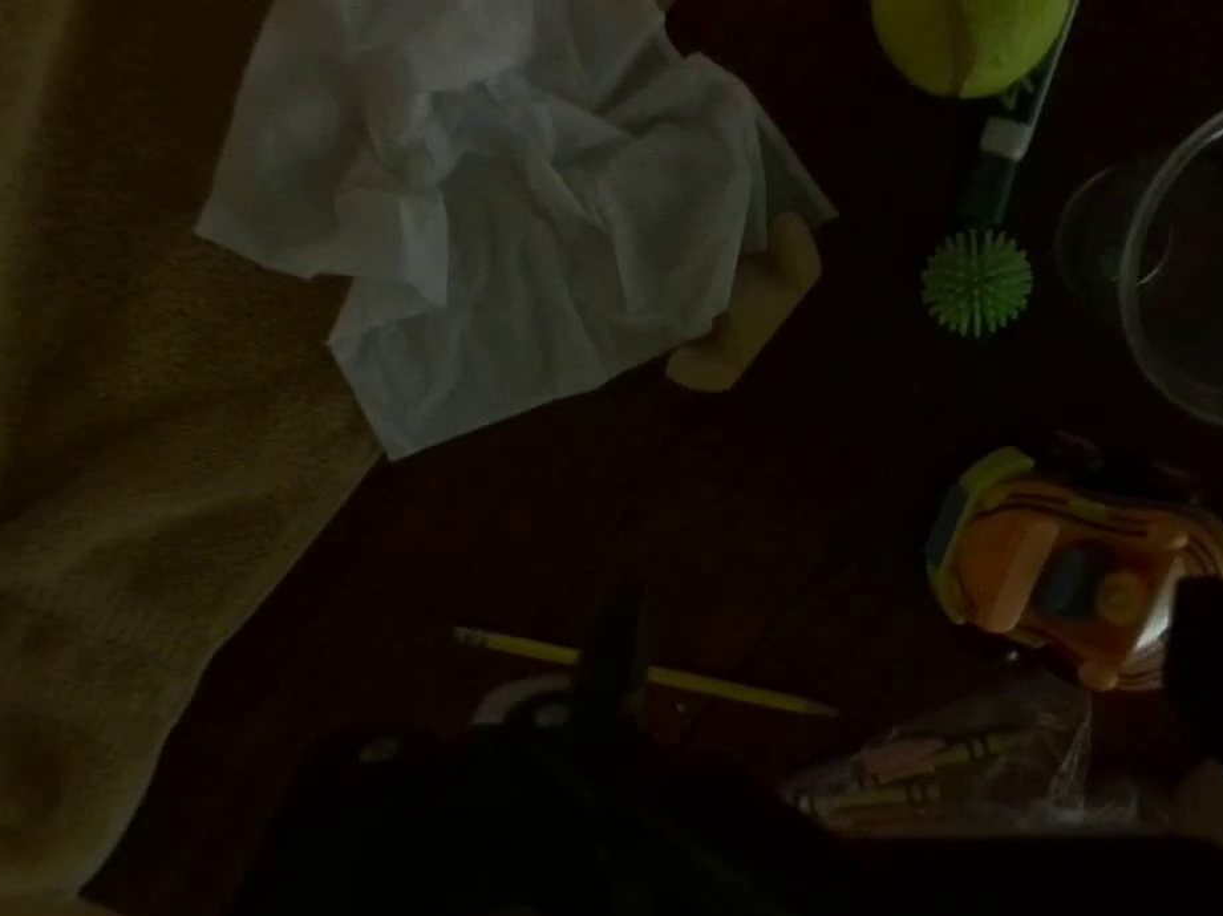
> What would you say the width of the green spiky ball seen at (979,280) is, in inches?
about 1.5 in
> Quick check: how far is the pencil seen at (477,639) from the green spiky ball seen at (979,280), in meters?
about 0.248 m
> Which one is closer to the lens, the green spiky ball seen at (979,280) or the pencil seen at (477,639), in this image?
the green spiky ball
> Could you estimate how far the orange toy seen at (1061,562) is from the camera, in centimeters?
about 35.6 cm
